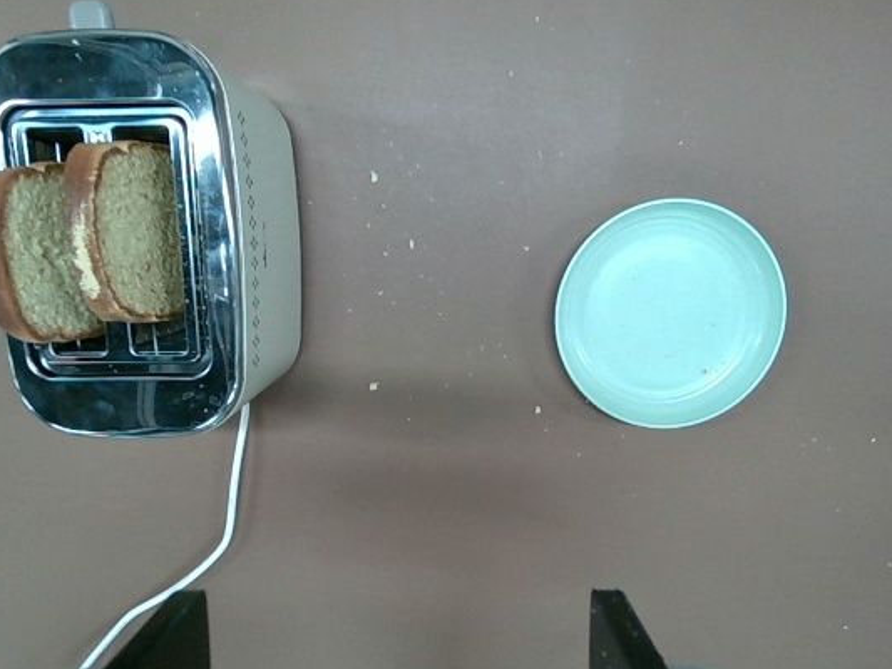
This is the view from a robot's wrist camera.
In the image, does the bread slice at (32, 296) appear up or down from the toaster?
down
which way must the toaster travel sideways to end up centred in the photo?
right
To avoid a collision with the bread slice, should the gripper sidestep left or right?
right
